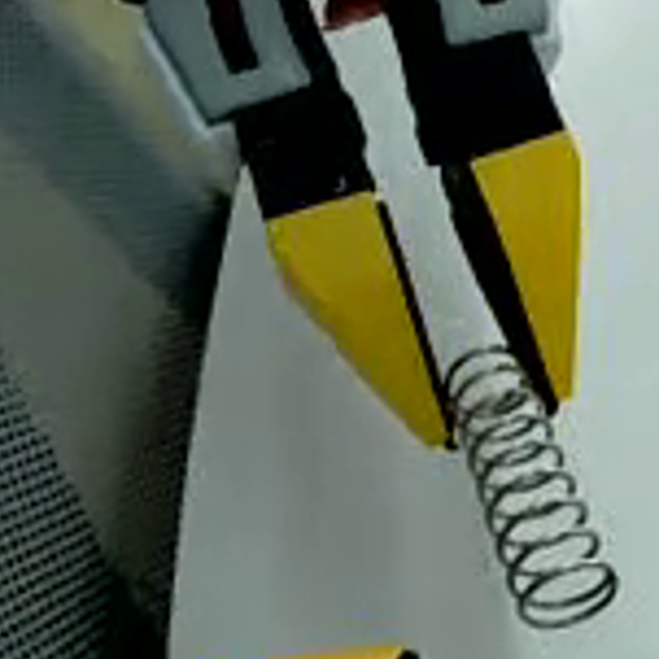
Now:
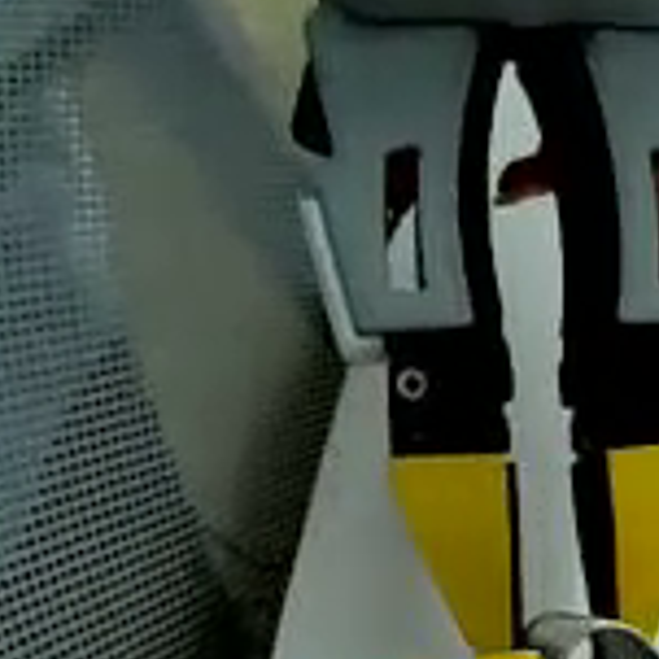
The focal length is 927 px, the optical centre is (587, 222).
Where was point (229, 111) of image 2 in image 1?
[71, 107]
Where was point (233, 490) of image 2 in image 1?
[115, 477]
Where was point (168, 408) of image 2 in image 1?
[38, 396]
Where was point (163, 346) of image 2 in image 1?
[26, 335]
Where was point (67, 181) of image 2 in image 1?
out of view
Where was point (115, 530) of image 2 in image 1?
out of view
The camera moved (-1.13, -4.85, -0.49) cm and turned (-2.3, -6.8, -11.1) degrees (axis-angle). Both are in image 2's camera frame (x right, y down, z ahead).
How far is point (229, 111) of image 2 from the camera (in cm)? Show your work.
In image 1: (71, 107)
Lens distortion: too large to triangulate
Depth ≈ 29.6 cm
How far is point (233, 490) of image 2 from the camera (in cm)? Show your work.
In image 1: (115, 477)
Lens distortion: too large to triangulate
Depth ≈ 29.5 cm
